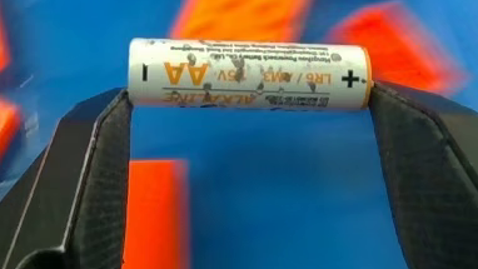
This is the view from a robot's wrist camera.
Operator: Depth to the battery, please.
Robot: ~0.097 metres
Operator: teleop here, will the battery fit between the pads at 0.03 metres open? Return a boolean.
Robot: true
